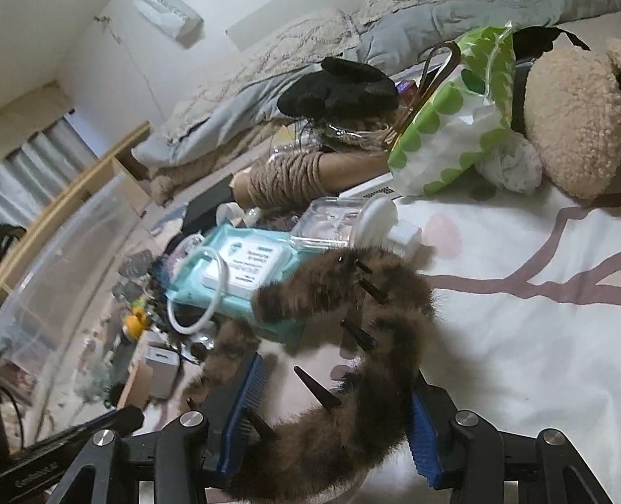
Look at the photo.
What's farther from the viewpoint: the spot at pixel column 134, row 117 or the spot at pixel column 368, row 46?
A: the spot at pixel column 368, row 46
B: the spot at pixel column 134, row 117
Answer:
B: the spot at pixel column 134, row 117
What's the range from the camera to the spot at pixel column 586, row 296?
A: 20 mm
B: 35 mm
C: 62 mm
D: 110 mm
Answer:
D: 110 mm
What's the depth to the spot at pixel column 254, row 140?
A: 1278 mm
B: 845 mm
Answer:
B: 845 mm
